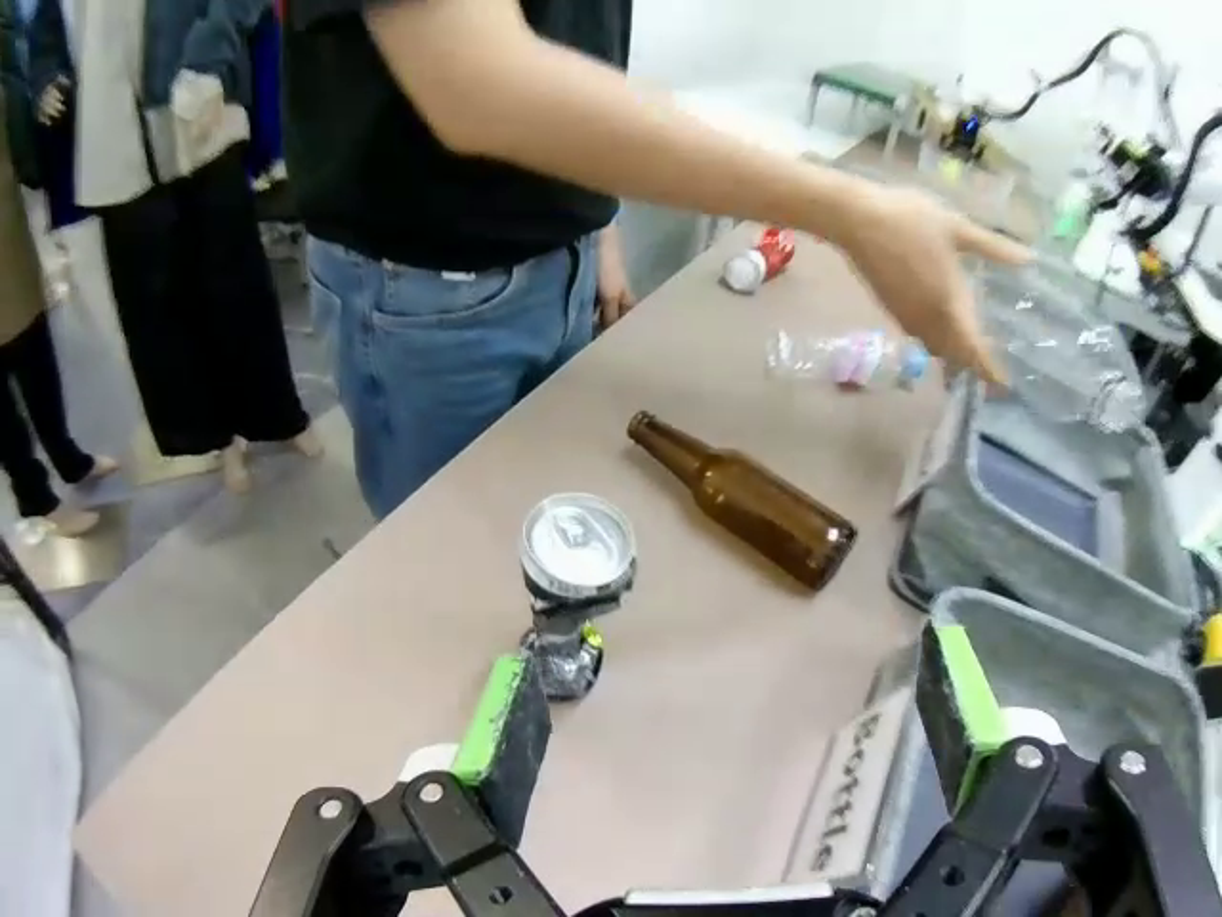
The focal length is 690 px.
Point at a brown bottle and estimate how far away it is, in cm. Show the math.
Position in the image: (739, 495)
Edges: (717, 520), (756, 462)
Apparent size = √((756 − 717)² + (520 − 462)²) = 70 px
True size ≈ 5.0 cm
Distance = focal length × true size ÷ apparent size = 690 × 5.0 ÷ 70 = 49.3 cm
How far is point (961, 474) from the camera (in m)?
0.436
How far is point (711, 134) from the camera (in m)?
0.407
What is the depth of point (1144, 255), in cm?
171.1
